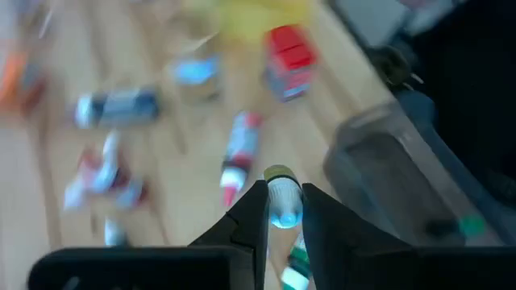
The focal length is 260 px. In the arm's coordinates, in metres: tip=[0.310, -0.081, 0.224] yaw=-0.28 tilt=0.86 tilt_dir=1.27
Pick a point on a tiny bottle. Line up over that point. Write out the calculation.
Tiny bottle: pixel (283, 196)
Where the gripper would land: (284, 192)
Gap right in the picture ≈ 0.000 m
Gap up in the picture ≈ -0.002 m
Picture right, in the arm's axes = (cos(yaw), sin(yaw)) = (cos(-0.28), sin(-0.28)) = (0.961, -0.276)
Picture up, in the arm's axes = (-sin(yaw), cos(yaw)) = (0.276, 0.961)
Move = gap right · picture right + gap up · picture up = 0.000 · (0.961, -0.276) + (-0.002) · (0.276, 0.961) = (-0.001, -0.002) m
Goal = tip + move = (0.310, -0.081) + (-0.001, -0.002) = (0.309, -0.083) m
Distance to move = √((-0.001)² + (-0.002)²) = 0.002 m
Already lined up (within 0.02 m)? 0.002 < 0.02, so yes
